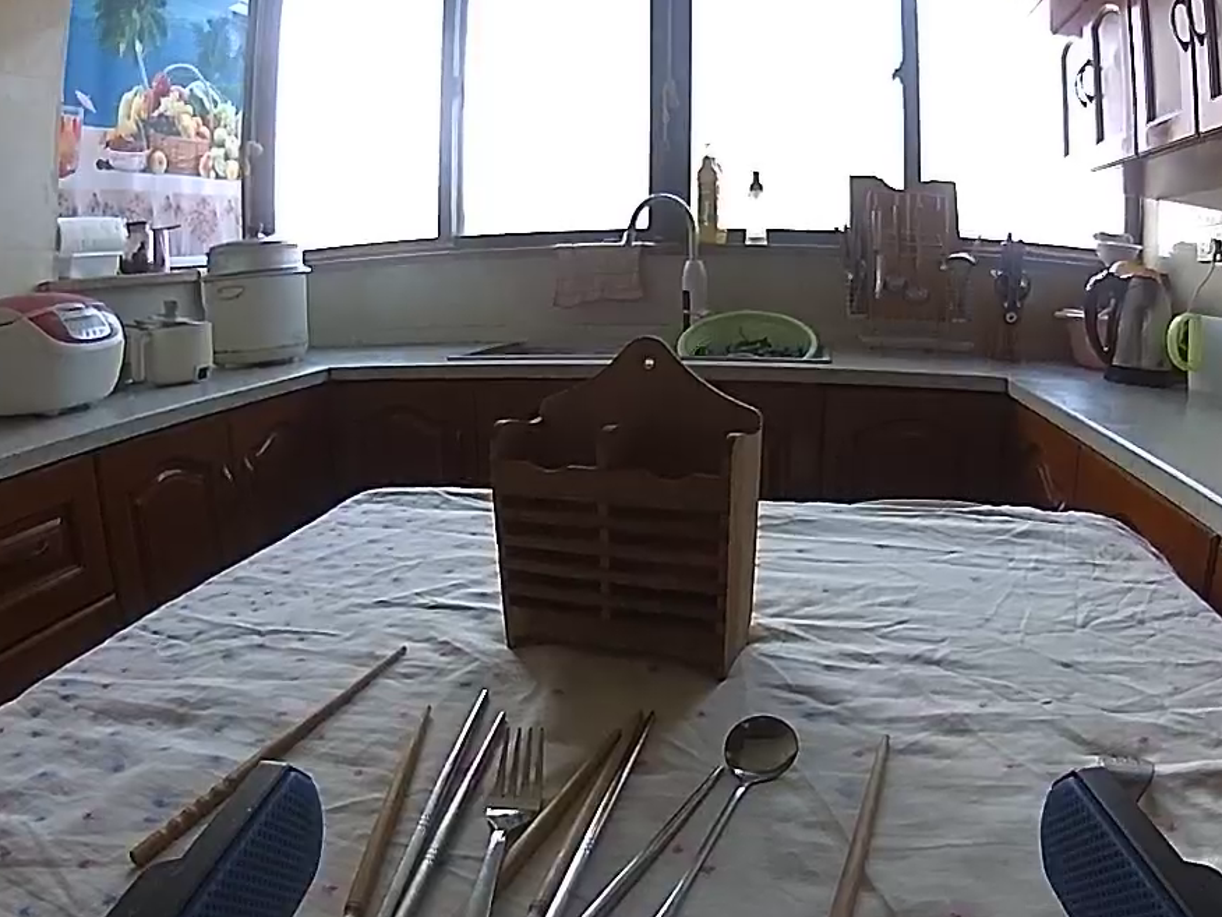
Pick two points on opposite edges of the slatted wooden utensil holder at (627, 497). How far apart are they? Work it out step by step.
Physical size ≈ 19.0 cm
Opposite edges: (613, 651), (633, 342)
Apparent size = √((633 - 613)² + (651 - 342)²) = 310 px
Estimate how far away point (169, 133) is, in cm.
194.9
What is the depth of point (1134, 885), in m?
0.079
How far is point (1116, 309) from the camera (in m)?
1.545
